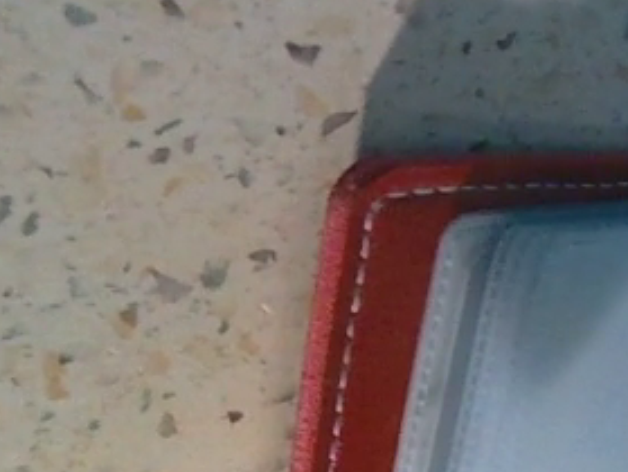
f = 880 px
(1) I need the actual distance from pixel [219, 95] to pixel [584, 398], not the on-screen one. [inches] Number only.
Solution: 2.2
(2) is pixel [613, 32] further away than 7 inches from cam
Yes or no?
Solution: no
(3) Give the depth of pixel [95, 257] relative to the camera. [inches] Number only.
Solution: 3.1
